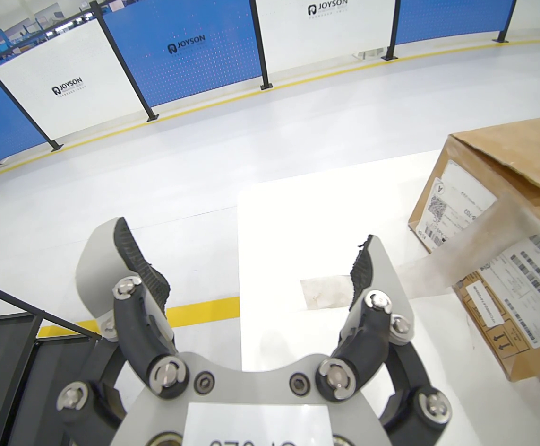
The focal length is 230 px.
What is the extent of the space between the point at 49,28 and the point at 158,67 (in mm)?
1116

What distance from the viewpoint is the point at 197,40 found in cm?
218.2

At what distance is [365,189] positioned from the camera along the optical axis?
1.570 ft

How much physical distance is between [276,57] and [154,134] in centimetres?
156.6

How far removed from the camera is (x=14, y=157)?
2581mm

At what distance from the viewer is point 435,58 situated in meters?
2.528

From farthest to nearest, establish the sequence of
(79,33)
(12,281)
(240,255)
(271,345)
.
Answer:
1. (79,33)
2. (12,281)
3. (240,255)
4. (271,345)

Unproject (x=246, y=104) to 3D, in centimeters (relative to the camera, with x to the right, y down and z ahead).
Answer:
(-24.6, -126.6, 239.9)

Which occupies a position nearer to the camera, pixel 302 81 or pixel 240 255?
pixel 240 255

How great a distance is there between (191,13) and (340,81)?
5.369ft

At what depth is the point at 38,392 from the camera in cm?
80.1

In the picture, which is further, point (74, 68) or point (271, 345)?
point (74, 68)

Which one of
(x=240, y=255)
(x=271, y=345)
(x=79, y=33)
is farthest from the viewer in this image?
(x=79, y=33)

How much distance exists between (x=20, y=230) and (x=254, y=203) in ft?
7.799

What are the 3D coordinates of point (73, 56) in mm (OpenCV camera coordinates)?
(-2033, -1748, 2024)

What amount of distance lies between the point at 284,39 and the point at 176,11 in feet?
3.594

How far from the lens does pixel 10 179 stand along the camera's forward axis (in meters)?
2.246

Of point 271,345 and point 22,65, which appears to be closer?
point 271,345

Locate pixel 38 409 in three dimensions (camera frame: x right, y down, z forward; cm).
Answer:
(-96.9, 78.7, 75.5)

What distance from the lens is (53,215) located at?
1671 millimetres

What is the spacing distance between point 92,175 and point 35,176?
0.940m

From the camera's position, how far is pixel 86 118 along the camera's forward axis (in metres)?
2.465

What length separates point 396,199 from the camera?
45.3cm
